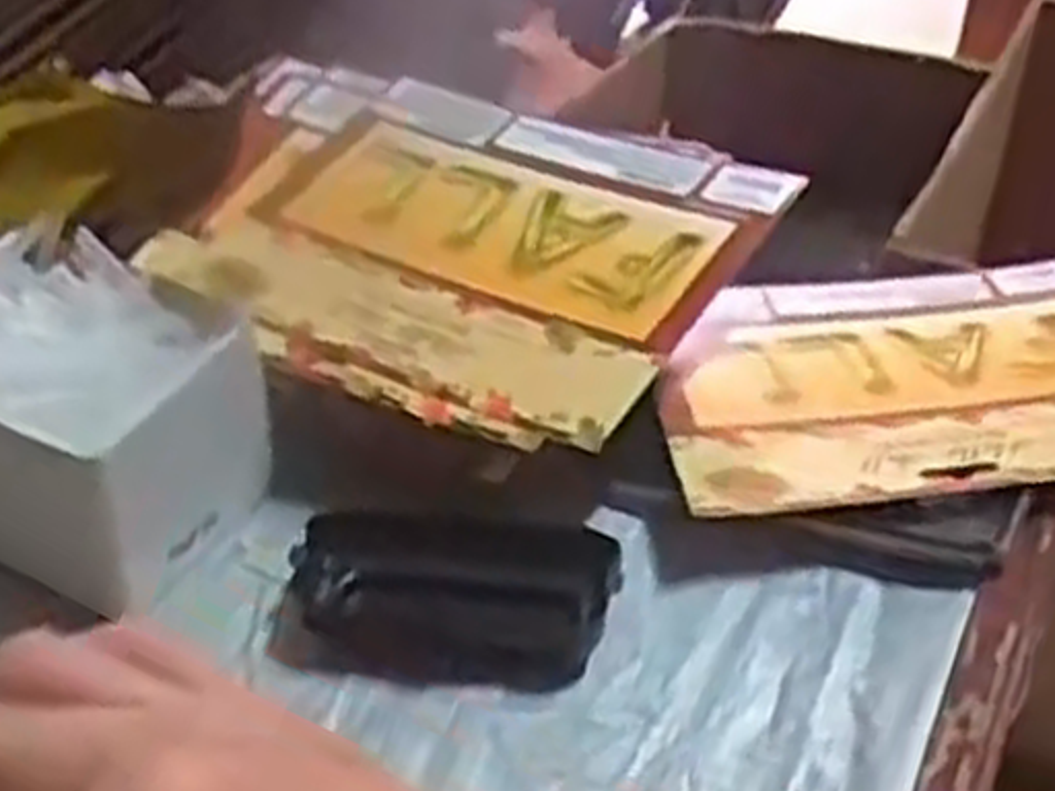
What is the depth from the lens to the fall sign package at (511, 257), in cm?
63.2
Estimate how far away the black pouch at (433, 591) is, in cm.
56.0
